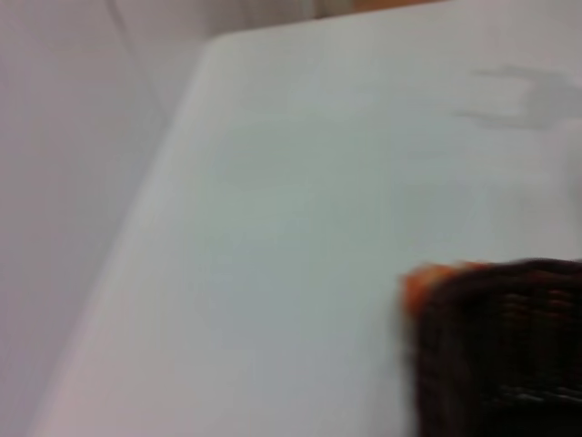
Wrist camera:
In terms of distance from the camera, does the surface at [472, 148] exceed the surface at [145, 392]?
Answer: yes
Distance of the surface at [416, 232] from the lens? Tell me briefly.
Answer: Depth: 48.4cm.
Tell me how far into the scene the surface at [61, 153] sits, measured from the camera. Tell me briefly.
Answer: It's roughly 49.9cm from the lens.
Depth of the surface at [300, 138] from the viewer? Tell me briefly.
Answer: 61.9cm from the camera.
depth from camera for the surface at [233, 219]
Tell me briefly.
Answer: It's roughly 55.3cm from the lens.
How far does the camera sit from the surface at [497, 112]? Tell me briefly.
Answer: Close to 56.8cm.
